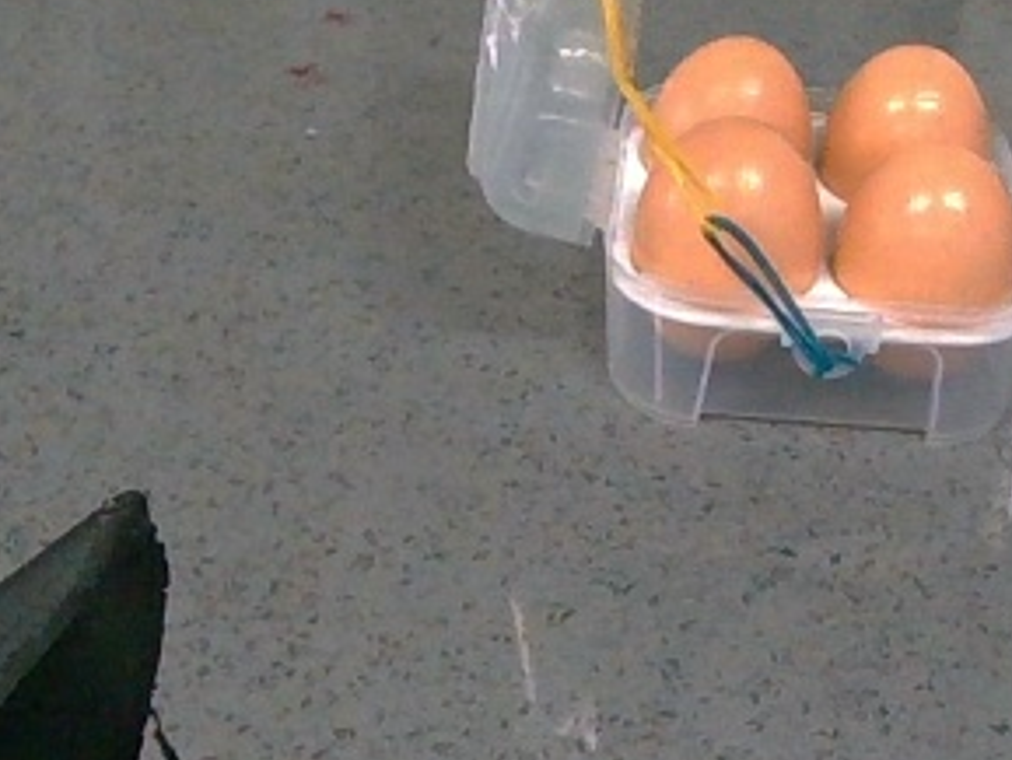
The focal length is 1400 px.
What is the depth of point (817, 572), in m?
0.276
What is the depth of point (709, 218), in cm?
28.9
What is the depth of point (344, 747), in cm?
23.6
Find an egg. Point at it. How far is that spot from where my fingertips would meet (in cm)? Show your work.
Where the fingertips would meet: pixel (730, 546), depth ≈ 10.2 cm
Egg: pixel (908, 99), depth ≈ 33.0 cm
Ahead = object depth - fingertip depth = 33.0 - 10.2 = 22.8 cm
Right of the fingertips ≈ 6.2 cm
Down from the fingertips ≈ -5.7 cm
Straight-line distance = √(ahead² + right² + down²) = √(22.8² + 6.2² + (-5.7)²) = 24.3 cm
